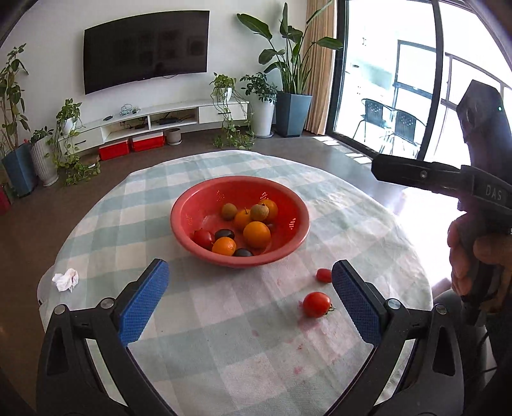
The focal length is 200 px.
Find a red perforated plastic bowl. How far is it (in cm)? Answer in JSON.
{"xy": [196, 210], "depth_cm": 31.2}
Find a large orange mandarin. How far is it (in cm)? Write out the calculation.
Position in the image: (272, 207)
Edges: (266, 199), (273, 220)
Apparent size = √((273 - 266)² + (220 - 199)²) = 22 px
Real size ≈ 3.6 cm
Depth = focal length × real size / apparent size = 200 × 3.6 / 22 = 32.7 cm
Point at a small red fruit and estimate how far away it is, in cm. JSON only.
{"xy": [324, 275], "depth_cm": 24.2}
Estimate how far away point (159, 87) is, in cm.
167.4
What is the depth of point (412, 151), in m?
1.635
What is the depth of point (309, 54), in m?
1.956
